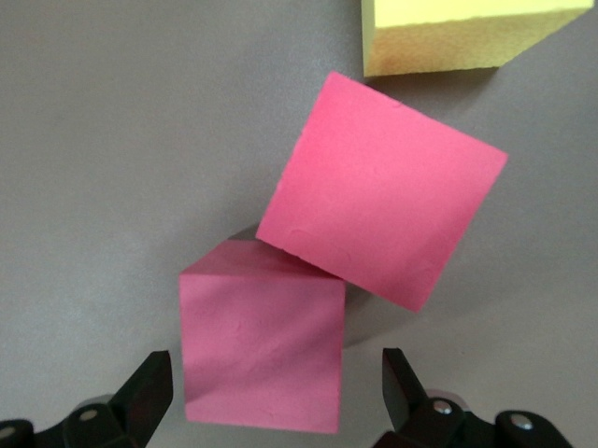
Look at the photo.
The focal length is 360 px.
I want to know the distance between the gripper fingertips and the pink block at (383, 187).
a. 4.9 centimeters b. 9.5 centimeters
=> b
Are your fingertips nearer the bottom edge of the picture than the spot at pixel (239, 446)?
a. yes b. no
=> b
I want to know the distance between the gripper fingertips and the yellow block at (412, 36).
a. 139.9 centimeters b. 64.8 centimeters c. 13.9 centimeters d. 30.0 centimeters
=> c
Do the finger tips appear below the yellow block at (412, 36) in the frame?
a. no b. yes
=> b
